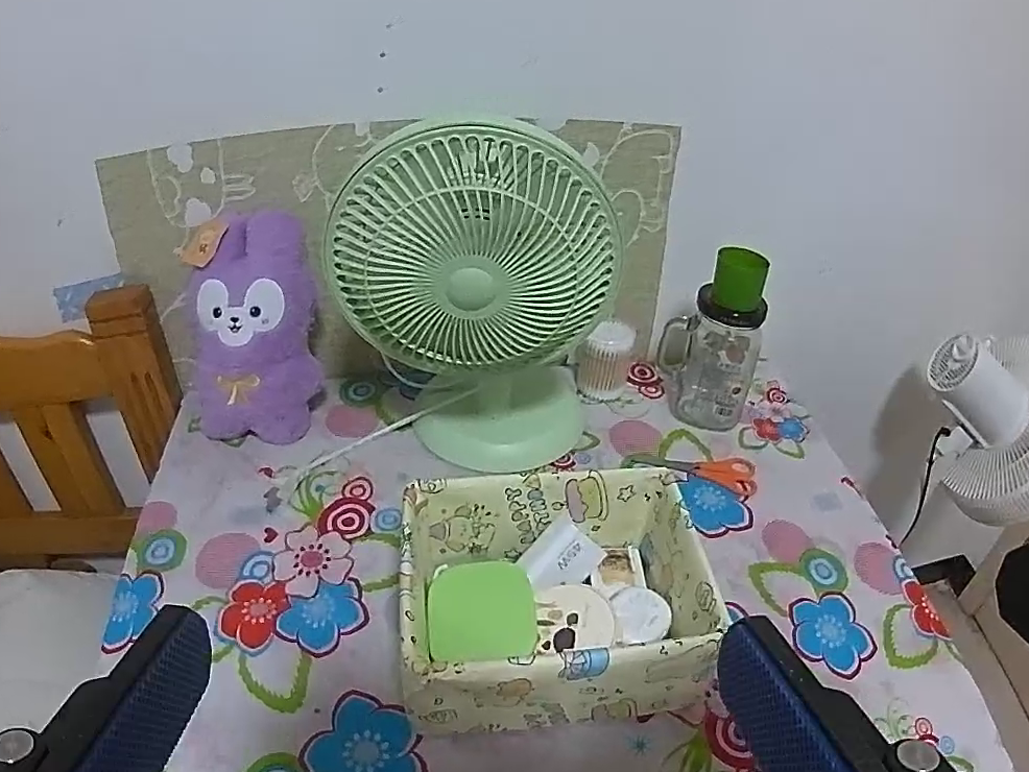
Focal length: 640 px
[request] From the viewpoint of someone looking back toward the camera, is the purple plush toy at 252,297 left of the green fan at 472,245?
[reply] No.
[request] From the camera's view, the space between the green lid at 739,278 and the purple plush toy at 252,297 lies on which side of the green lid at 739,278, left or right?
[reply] Left.
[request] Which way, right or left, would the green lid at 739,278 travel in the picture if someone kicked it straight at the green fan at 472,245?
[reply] Left.
